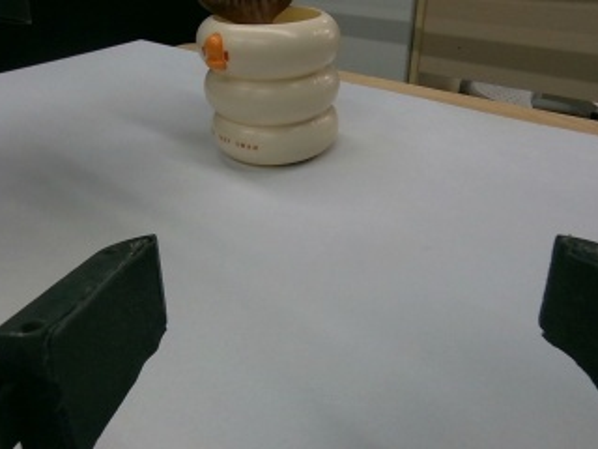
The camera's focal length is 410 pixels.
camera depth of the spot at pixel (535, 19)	116.9 cm.
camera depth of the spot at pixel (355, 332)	18.5 cm.
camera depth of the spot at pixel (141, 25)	115.4 cm.
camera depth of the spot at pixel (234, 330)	18.9 cm.
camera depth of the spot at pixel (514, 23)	120.7 cm.
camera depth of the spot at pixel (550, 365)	16.5 cm.
